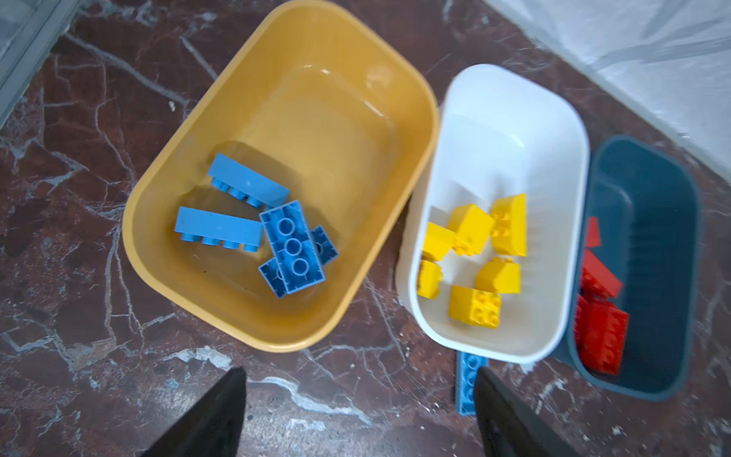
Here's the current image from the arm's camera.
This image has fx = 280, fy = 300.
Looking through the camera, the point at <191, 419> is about 7cm away.
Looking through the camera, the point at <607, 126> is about 39cm away.
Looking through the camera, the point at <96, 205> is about 23cm away.
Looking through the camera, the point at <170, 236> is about 22cm away.
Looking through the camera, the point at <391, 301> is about 29cm away.
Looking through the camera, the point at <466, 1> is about 34cm away.
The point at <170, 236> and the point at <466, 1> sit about 41cm from each other.
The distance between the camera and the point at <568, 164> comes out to 29cm.
